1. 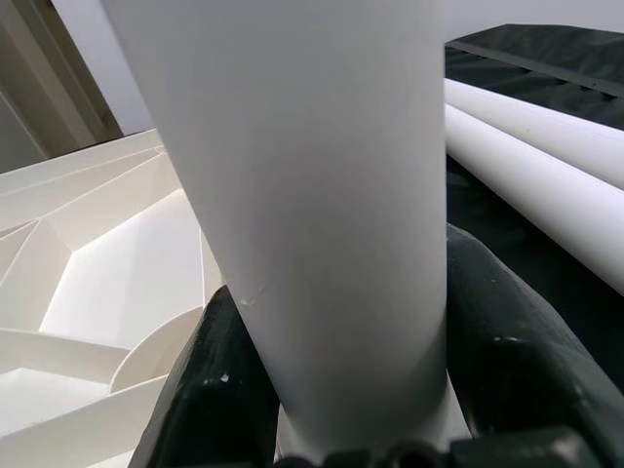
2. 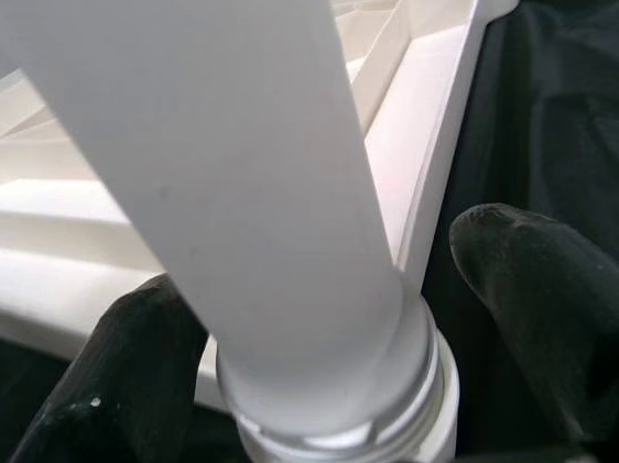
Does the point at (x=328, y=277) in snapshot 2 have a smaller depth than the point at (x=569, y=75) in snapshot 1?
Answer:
yep
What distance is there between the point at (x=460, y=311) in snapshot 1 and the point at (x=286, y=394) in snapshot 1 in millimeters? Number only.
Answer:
31
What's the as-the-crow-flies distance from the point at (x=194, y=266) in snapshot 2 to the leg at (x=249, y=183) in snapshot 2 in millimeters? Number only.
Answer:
14
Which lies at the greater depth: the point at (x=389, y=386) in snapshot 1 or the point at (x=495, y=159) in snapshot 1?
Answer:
point at (x=495, y=159) in snapshot 1
